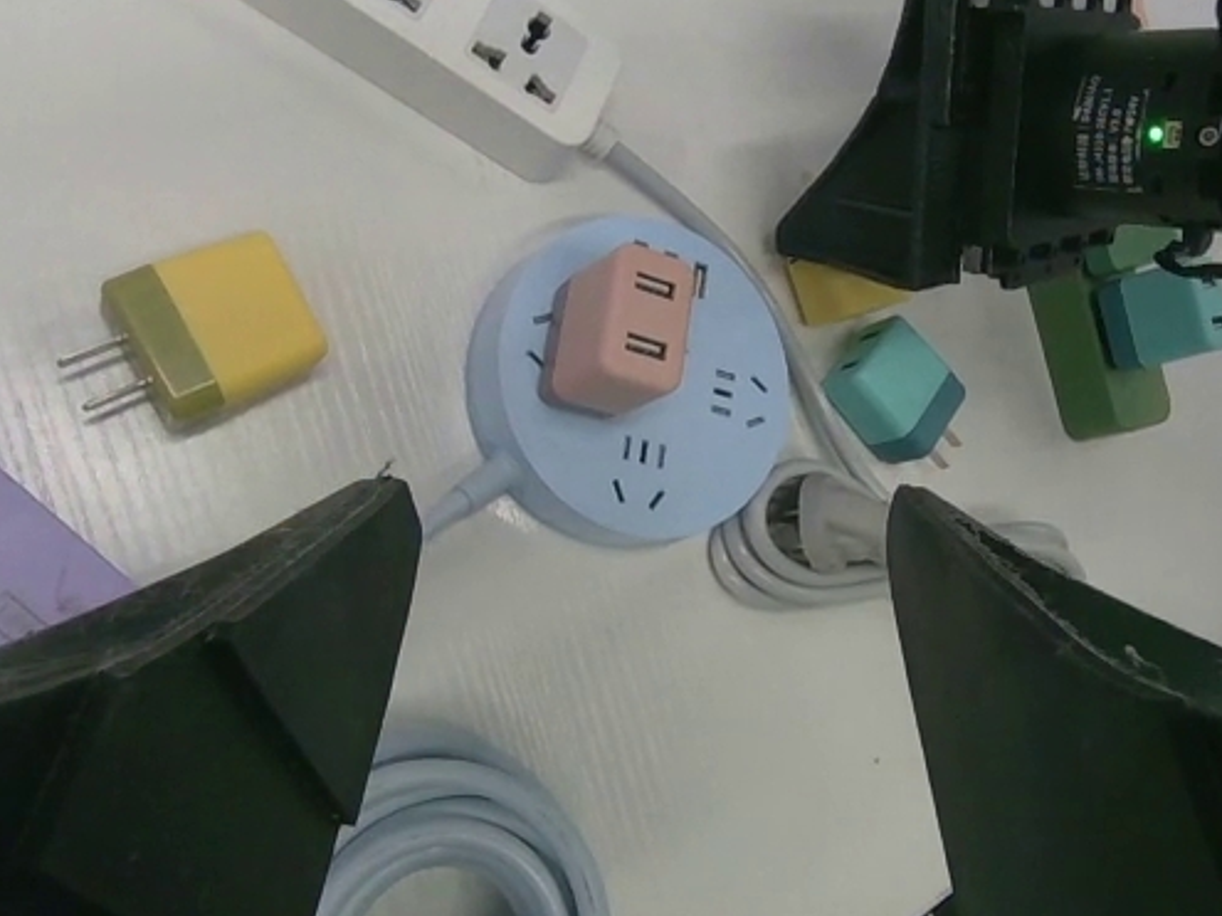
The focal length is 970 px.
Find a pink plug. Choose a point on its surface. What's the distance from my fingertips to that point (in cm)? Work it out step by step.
Where the fingertips would meet: at (650, 497), depth ~ 15.0 cm
Pink plug: at (623, 314), depth ~ 26.0 cm
Ahead = object depth - fingertip depth = 26.0 - 15.0 = 11.0 cm
Right of the fingertips ~ -1.1 cm
Down from the fingertips ~ -3.7 cm
Total distance = sqrt(ahead**2 + right**2 + down**2) = sqrt(11.0**2 + (-1.1)**2 + (-3.7)**2) = 11.7 cm
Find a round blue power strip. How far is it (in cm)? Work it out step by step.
Location: (655, 475)
Edges: (540, 252), (722, 519)
Apparent size = sqrt((722 - 540)**2 + (519 - 252)**2) = 323 px
True size ~ 10.4 cm
Depth = focal length * true size / apparent size = 970 * 10.4 / 323 = 31.2 cm
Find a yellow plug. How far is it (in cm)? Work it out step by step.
Location: (216, 327)
Edges: (162, 260), (213, 412)
Apparent size = sqrt((213 - 162)**2 + (412 - 260)**2) = 160 px
True size ~ 4.1 cm
Depth = focal length * true size / apparent size = 970 * 4.1 / 160 = 24.9 cm
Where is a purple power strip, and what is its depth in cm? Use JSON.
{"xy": [13, 569], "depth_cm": 21.7}
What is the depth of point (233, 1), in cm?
29.5
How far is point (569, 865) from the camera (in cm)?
26.7
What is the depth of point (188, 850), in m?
0.08
